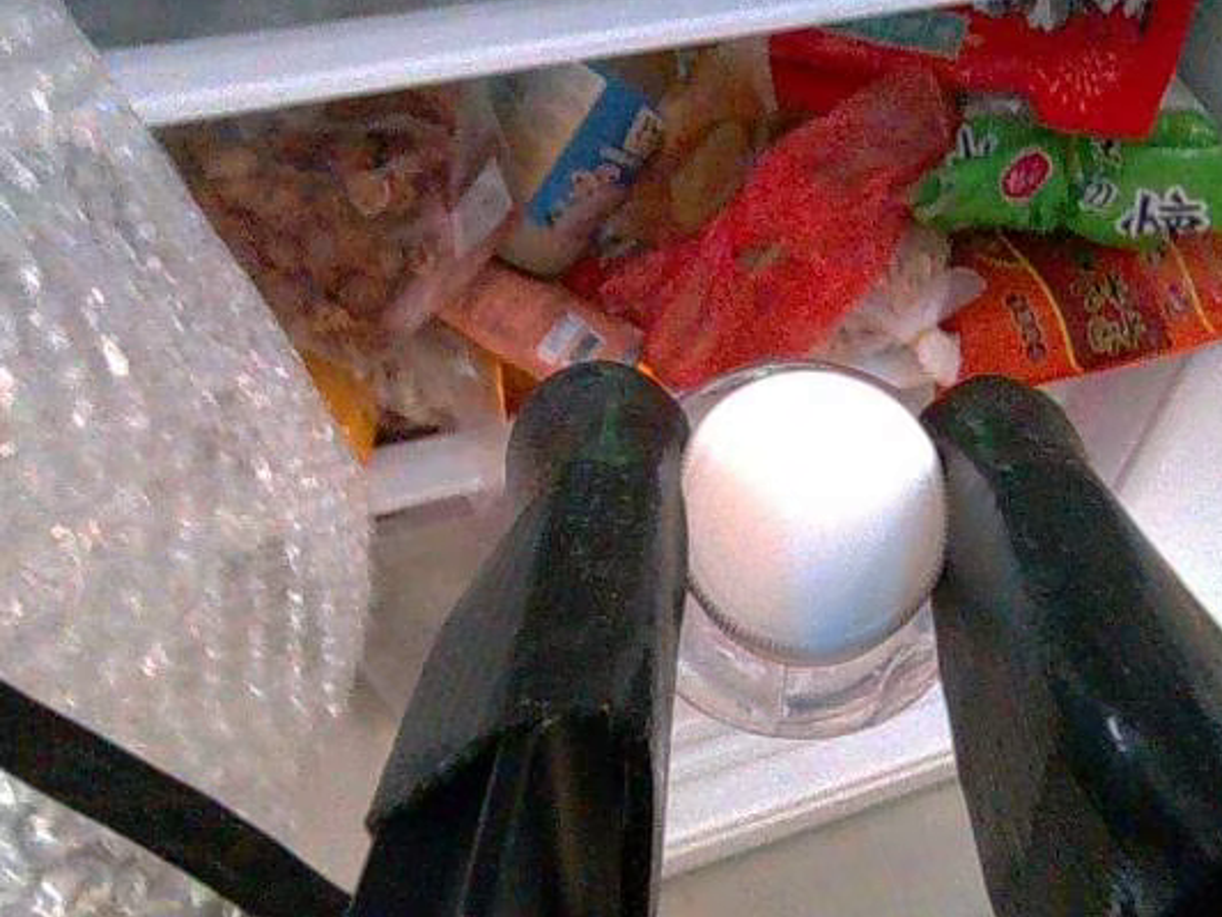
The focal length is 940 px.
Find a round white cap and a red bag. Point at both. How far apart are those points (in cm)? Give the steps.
Round white cap: pixel (814, 483), depth ~ 9.0 cm
Red bag: pixel (731, 297), depth ~ 38.3 cm
Offset in the image plane ~ 3.9 cm
Depth offset = 38.3 - 9.0 = 29.3 cm
Straight-line distance = sqrt(offset in the image plane**2 + depth offset**2) = sqrt(3.9**2 + 29.3**2) = 29.6 cm
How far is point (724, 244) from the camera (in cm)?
37.8
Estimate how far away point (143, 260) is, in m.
0.157
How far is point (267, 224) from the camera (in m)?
0.314
